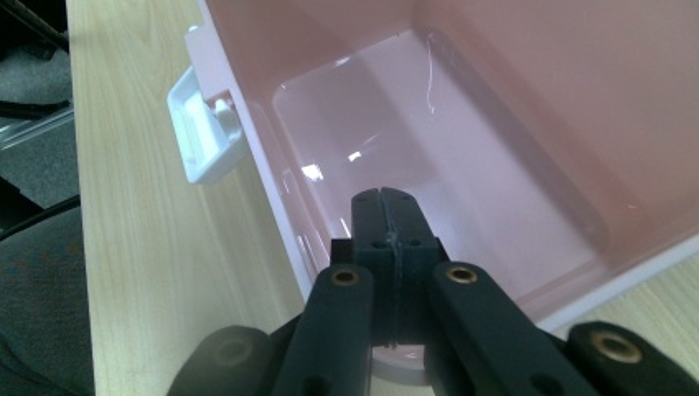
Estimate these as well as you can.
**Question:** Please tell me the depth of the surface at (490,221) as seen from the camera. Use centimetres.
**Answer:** approx. 20.9 cm

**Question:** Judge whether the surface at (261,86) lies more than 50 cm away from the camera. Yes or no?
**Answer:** no

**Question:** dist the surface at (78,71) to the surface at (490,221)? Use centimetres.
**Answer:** approx. 36.0 cm

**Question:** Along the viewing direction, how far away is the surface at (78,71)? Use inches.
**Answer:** approx. 12.3 in

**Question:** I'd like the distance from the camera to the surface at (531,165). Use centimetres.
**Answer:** approx. 21.9 cm

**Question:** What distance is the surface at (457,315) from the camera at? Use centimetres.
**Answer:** approx. 6.1 cm

